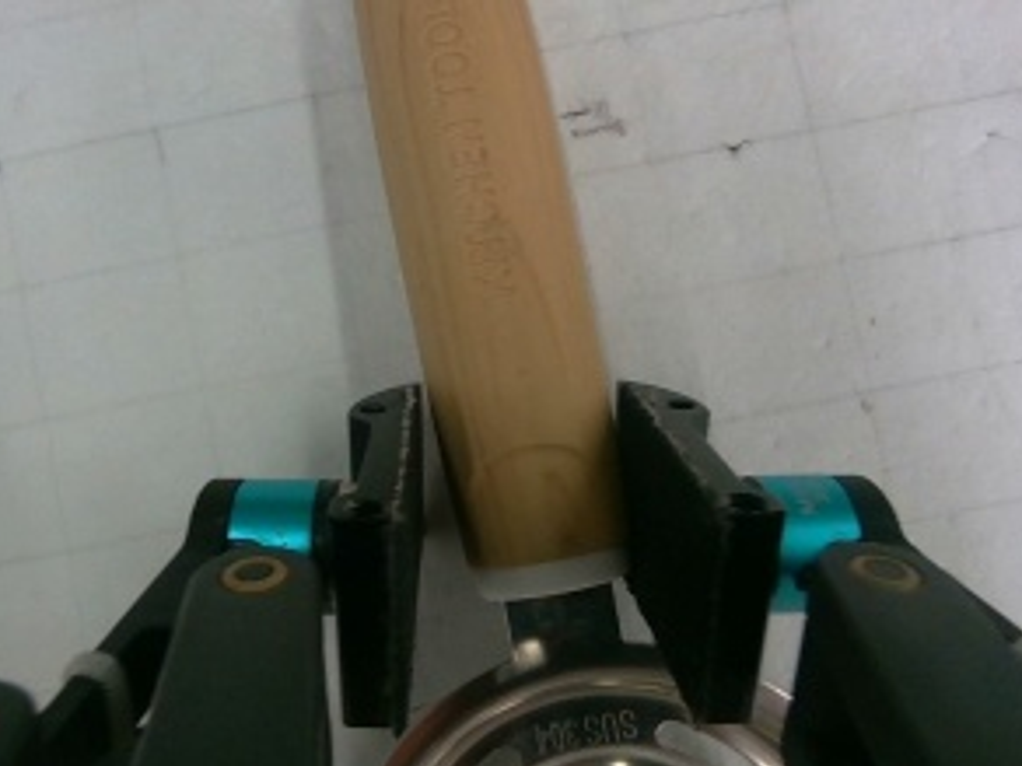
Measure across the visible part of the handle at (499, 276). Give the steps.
Physical size ≈ 2.0 cm
Edges: (410, 294), (585, 259)
Apparent size = √((585 − 410)² + (294 − 259)²) = 178 px
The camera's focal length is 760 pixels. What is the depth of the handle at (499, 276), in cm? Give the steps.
Distance = focal length × physical size / apparent size = 760 × 2.0 / 178 = 8.5 cm
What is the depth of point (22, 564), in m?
0.11
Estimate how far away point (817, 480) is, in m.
0.07
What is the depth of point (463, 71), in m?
0.09
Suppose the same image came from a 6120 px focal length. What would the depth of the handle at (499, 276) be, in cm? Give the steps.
Distance = focal length × physical size / apparent size = 6120 × 2.0 / 178 = 68.8 cm
